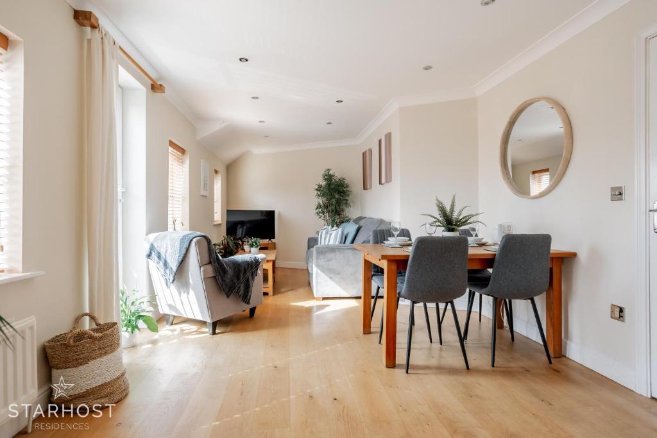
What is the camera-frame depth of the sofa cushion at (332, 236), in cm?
521.9
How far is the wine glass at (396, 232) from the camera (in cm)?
305.3
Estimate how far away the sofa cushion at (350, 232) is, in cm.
509.0
